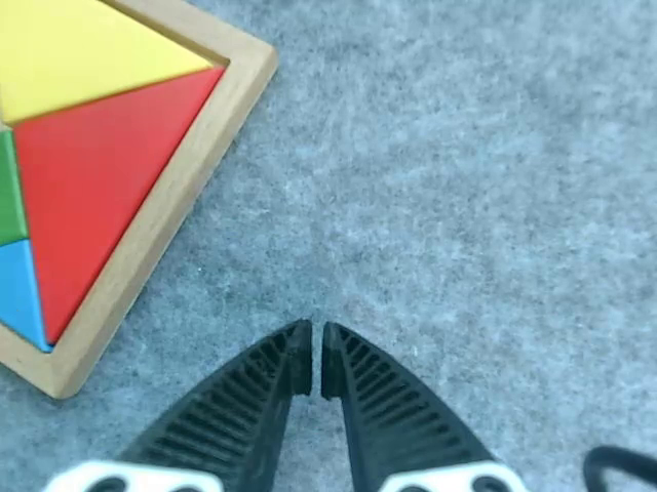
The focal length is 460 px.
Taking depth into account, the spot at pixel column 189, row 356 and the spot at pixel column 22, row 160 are 7.8cm apart.
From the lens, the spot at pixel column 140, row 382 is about 13.9cm away.
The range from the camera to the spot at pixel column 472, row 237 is 13.8cm.
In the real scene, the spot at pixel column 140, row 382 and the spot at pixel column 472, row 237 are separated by 10.8cm, point to point.
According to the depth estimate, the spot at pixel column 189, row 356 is 13.9cm from the camera.
